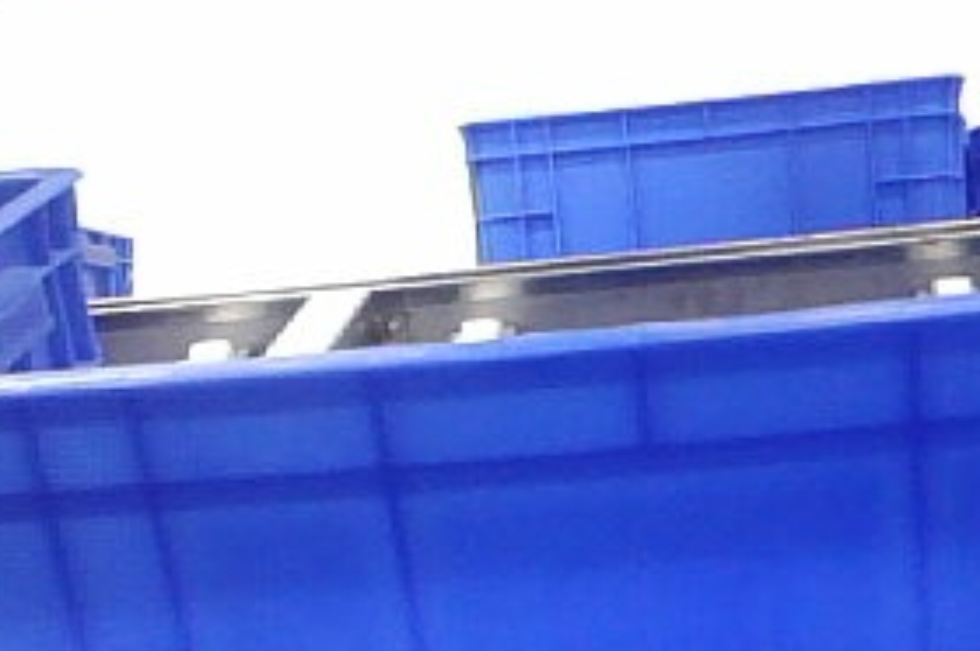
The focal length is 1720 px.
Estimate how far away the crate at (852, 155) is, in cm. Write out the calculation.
True size ≈ 42.2 cm
Opposite edges: (473, 196), (964, 145)
Size in the image = √((964 − 473)² + (196 − 145)²) = 494 px
Depth = focal length × true size ÷ size in the image = 1720 × 42.2 ÷ 494 = 146.9 cm
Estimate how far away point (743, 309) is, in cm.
112.7
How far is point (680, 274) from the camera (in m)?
1.123
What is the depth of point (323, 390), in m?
0.447
